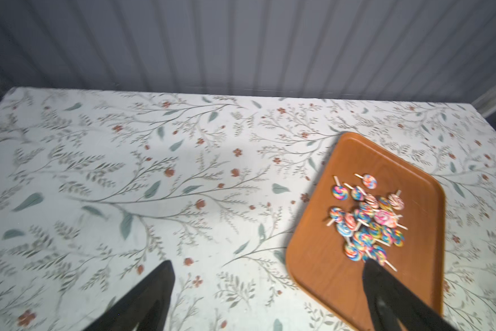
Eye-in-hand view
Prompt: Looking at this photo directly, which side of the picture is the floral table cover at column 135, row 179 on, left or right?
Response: Left.

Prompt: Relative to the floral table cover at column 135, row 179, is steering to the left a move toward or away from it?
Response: Toward.

